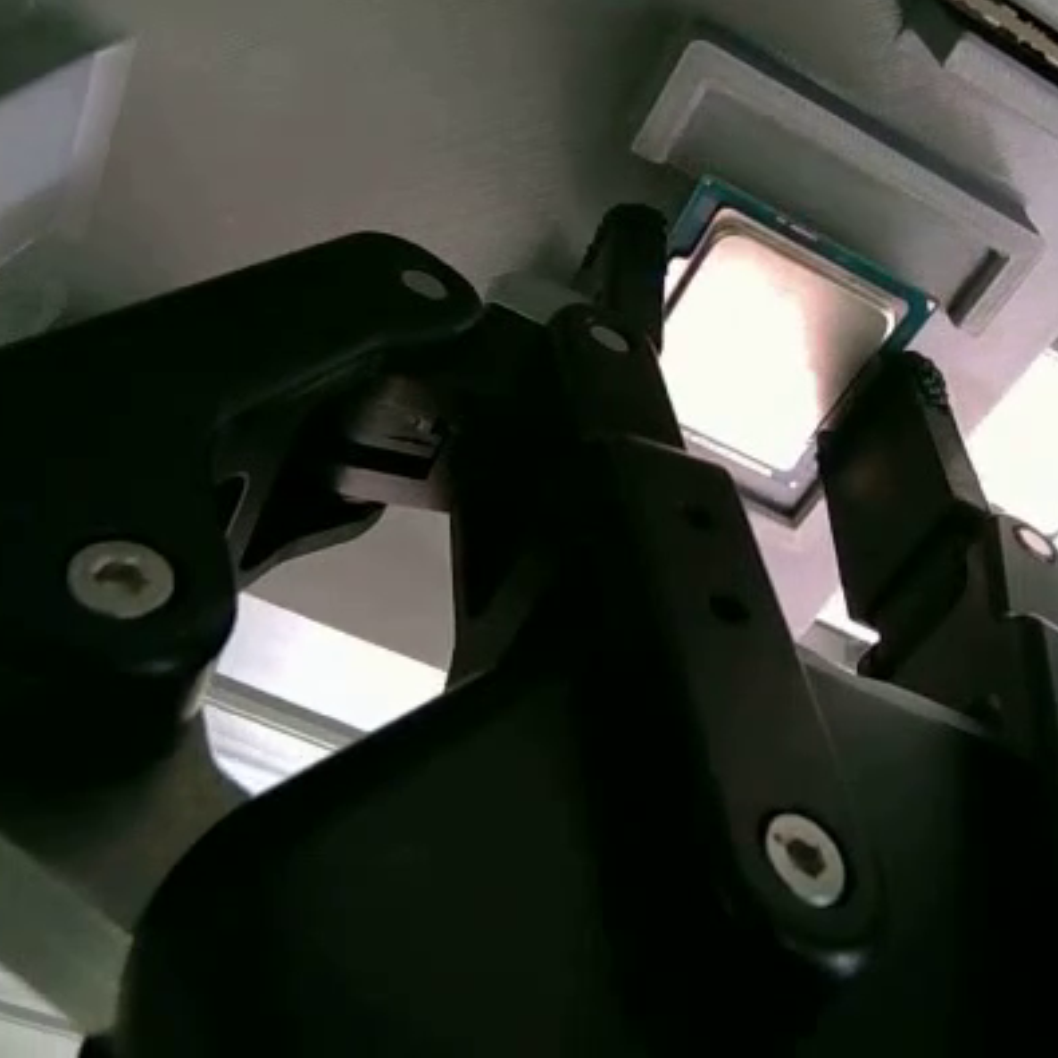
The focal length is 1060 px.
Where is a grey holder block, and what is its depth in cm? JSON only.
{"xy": [732, 119], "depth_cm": 14.1}
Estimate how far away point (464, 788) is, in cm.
6.6
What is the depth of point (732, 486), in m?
0.10
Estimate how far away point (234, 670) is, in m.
0.22
